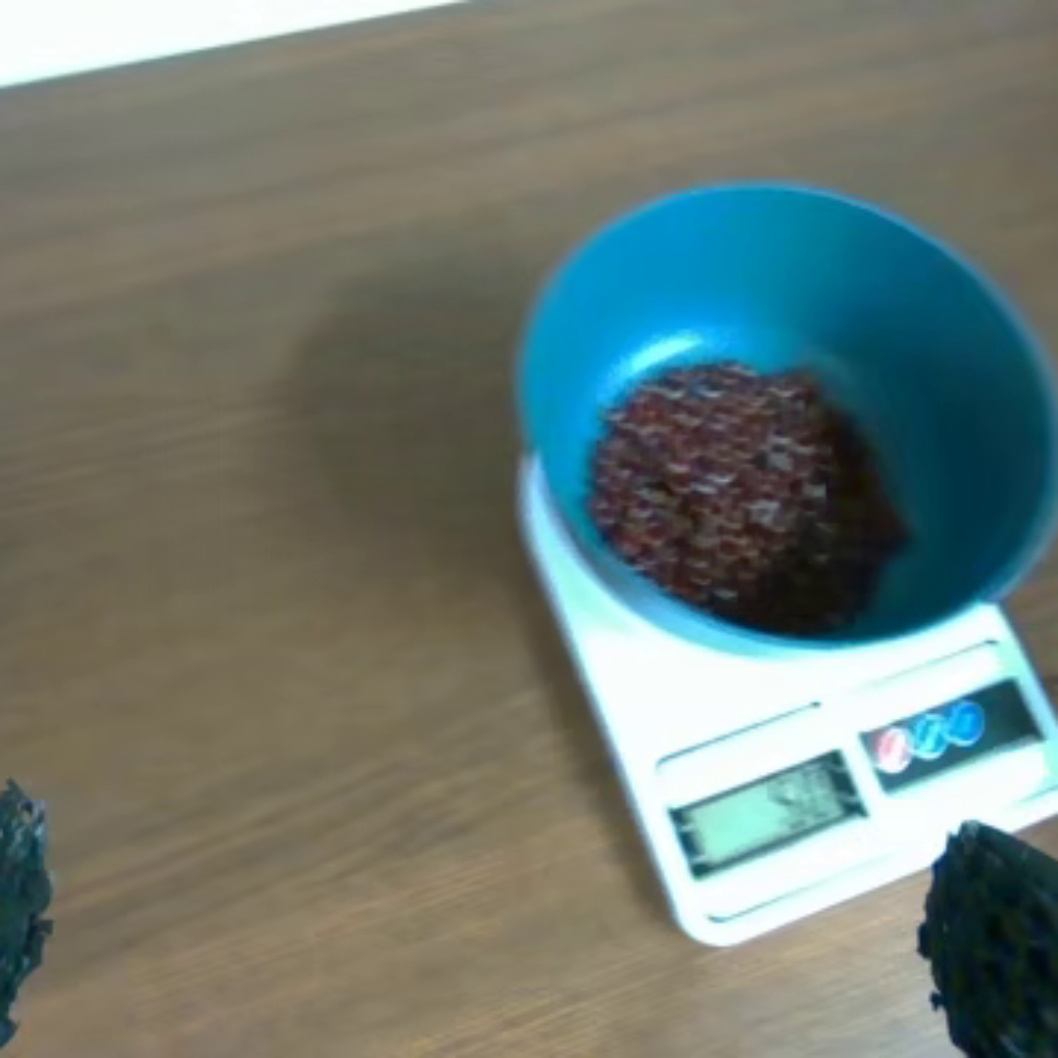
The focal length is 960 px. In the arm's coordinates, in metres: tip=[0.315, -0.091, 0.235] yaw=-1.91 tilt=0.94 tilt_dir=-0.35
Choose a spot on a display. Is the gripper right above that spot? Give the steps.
Display: pixel (742, 824)
Going straight down, the gripper lands at: (486, 976)
Offset right in the picture ≈ 0.085 m
Offset up in the picture ≈ 0.047 m
Picture right, in the arm's axes = (cos(yaw), sin(yaw)) = (cos(-1.91), sin(-1.91)) = (-0.333, -0.943)
Picture up, in the arm's axes = (-sin(yaw), cos(yaw)) = (0.943, -0.333)
Move = offset right × picture right + offset up × picture up = 0.085 × (-0.333, -0.943) + 0.047 × (0.943, -0.333) = (0.016, -0.096) m
Target = tip + move = (0.315, -0.091) + (0.016, -0.096) = (0.331, -0.187) m
Distance to move = √(0.016² + (-0.096)²) = 0.097 m
Lined up (within 0.02 m)? 0.097 ≥ 0.02, so no
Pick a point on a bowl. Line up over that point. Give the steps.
Bowl: pixel (774, 277)
Going straight down, the gripper lands at: (486, 976)
Offset right in the picture ≈ 0.103 m
Offset up in the picture ≈ 0.236 m
Picture right, in the arm's axes = (cos(yaw), sin(yaw)) = (cos(-1.91), sin(-1.91)) = (-0.333, -0.943)
Picture up, in the arm's axes = (-sin(yaw), cos(yaw)) = (0.943, -0.333)
Move = offset right × picture right + offset up × picture up = 0.103 × (-0.333, -0.943) + 0.236 × (0.943, -0.333) = (0.188, -0.176) m
Target = tip + move = (0.315, -0.091) + (0.188, -0.176) = (0.503, -0.267) m
Distance to move = √(0.188² + (-0.176)²) = 0.258 m
Lined up to begin with (within 0.02 m)? 0.258 ≥ 0.02, so no
